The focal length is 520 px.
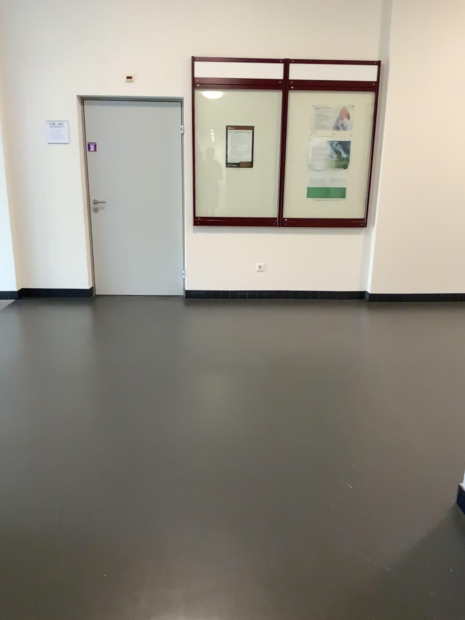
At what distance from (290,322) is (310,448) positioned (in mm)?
2247

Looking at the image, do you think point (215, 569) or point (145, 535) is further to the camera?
point (145, 535)

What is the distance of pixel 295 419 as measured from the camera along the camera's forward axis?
3000 mm

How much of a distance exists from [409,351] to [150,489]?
8.39 feet

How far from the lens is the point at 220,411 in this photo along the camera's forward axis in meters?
3.08

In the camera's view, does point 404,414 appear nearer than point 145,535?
No

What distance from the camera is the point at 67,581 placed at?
1.81m

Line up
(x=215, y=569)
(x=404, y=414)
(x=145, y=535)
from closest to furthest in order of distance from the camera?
(x=215, y=569), (x=145, y=535), (x=404, y=414)

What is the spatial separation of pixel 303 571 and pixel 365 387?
1.74 metres

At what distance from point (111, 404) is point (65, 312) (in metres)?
2.06

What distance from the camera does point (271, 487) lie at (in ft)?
7.74

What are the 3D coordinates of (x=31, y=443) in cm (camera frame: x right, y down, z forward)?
(-105, 70, 268)

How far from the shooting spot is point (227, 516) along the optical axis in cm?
216

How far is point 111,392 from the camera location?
3293mm

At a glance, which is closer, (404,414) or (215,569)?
(215,569)

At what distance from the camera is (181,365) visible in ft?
12.4

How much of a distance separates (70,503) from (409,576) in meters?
1.38

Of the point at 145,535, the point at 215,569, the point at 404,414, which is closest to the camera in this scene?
the point at 215,569

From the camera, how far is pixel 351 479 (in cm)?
243

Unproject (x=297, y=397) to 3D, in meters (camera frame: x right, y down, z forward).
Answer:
(0.41, 0.57, 3.29)

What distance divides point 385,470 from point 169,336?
231cm

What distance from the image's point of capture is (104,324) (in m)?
4.62

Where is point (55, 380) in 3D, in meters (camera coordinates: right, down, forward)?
(-1.18, 0.48, 3.45)
